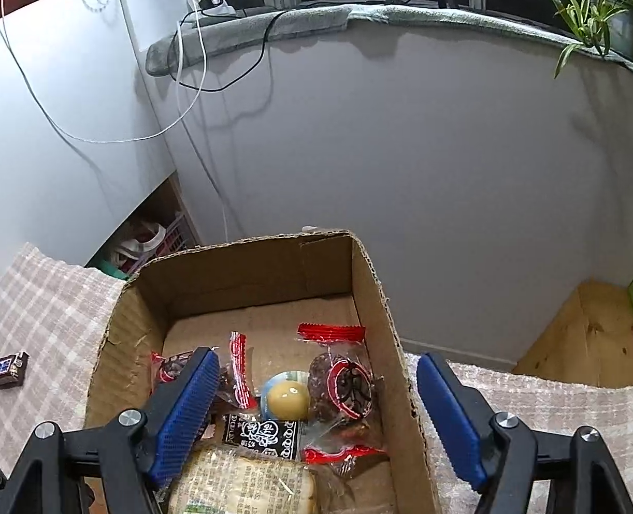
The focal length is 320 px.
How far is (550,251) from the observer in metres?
0.50

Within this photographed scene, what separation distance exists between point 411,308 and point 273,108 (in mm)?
551

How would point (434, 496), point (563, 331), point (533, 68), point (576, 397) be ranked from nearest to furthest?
1. point (434, 496)
2. point (576, 397)
3. point (533, 68)
4. point (563, 331)

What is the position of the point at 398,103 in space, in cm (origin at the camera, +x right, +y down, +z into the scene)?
(12.4, -23.6, 43.9)

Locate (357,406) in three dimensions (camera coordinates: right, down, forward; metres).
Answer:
(0.021, 0.077, 0.152)

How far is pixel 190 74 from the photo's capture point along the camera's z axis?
0.50 metres

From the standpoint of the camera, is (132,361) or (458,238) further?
(458,238)

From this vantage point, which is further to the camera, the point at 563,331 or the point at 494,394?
the point at 563,331

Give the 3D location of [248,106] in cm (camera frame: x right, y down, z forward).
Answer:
(-12.4, -27.8, 53.3)

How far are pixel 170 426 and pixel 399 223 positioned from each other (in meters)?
0.58

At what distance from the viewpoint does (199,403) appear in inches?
3.53

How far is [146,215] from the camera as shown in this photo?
0.79m

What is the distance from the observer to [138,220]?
773mm

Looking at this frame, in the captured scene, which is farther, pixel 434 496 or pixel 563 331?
pixel 563 331

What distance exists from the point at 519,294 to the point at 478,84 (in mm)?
454

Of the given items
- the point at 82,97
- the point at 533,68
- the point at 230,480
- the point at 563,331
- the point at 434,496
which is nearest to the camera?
the point at 434,496

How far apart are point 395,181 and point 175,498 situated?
1.763 feet

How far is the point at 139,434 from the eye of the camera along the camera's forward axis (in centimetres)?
6.2

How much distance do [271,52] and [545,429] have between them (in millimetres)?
581

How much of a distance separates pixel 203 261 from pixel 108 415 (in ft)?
0.40

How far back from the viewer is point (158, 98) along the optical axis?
1.877ft

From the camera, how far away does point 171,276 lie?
0.22 m

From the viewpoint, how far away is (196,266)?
0.702ft
